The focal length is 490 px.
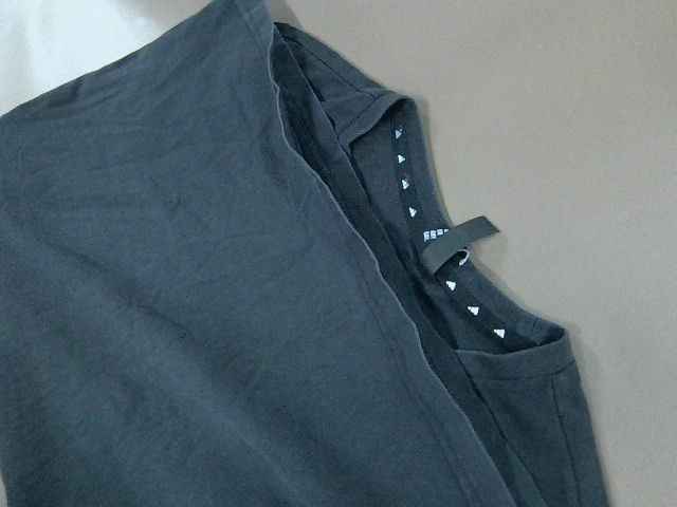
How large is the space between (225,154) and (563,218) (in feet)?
0.792

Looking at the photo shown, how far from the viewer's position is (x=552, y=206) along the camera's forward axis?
0.970ft

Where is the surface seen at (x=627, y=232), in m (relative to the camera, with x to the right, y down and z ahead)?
(0.163, -0.011, 0.277)

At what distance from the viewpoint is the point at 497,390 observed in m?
0.267

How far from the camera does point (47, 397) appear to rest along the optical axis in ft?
1.143

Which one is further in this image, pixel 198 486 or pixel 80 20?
pixel 80 20

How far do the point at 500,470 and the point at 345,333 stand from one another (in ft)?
0.369

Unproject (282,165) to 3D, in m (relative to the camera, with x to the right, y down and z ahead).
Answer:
(-0.041, -0.063, 0.354)

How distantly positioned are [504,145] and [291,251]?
0.156 metres

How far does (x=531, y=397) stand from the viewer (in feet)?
0.848

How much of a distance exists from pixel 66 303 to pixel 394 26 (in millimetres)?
328

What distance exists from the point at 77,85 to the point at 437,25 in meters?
0.323

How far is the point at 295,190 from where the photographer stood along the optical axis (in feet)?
1.129

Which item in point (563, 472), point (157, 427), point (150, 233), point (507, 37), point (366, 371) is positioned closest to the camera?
point (563, 472)

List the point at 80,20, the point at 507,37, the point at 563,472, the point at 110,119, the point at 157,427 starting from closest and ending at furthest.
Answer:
the point at 563,472
the point at 157,427
the point at 507,37
the point at 110,119
the point at 80,20

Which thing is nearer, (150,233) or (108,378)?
(108,378)

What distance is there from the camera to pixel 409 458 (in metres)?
0.266

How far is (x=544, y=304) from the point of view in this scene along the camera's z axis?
280 millimetres

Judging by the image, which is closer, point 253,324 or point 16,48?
point 253,324

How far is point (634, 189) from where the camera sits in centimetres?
28.3

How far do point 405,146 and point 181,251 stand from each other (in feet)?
0.584

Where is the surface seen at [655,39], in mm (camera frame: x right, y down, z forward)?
(199, -134, 306)

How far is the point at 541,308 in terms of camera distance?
280 millimetres
